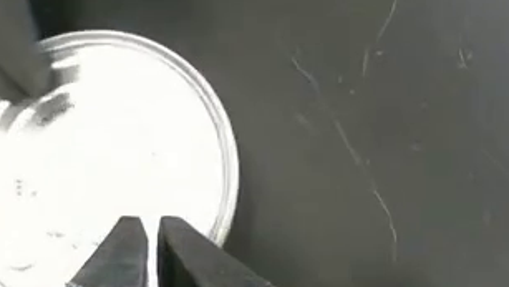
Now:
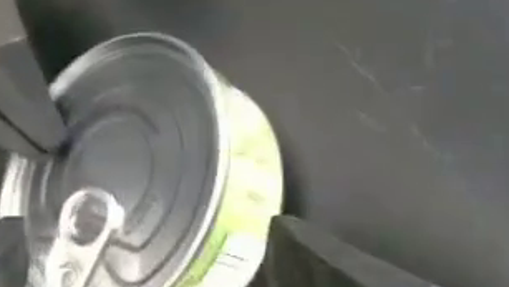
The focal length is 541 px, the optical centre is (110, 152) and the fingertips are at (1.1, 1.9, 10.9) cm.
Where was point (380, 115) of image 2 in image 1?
[316, 118]
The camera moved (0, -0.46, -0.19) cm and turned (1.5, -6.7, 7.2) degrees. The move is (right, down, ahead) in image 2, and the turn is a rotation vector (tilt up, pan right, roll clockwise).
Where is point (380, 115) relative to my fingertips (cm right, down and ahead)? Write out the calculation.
In image 1: (316, 118)
Lens distortion: small
With the camera's turn undone = (316, 118) rotated by (-1.5, 6.7, -7.2) degrees = (386, 100)
Disparity in y = 100 − 115 = -15 px
Pixels from centre = 100 − 152 = -52 px
Depth = (focal length × move down − pixels from centre × move ahead) ÷ disparity = (541 × (-0.46) − (-52) × (-0.19)) ÷ (-15) = (-248.86 − 9.88) ÷ (-15) = -258.74 ÷ (-15) = 17.2 cm
Right of the camera = (x − centre x) × depth ÷ focal length = (380 − 110) × 17.2 ÷ 541 = 8.6 cm
Down from the camera = (y − centre y) × depth ÷ focal length = (115 − 152) × 17.2 ÷ 541 = -1.2 cm
Offset = (right, down, depth) − fingertips = (8.6, -1.2, 17.2) − (1.1, 1.9, 10.9) = (7.5, -3.1, 6.3) cm
Is that point where the fingertips would close? no
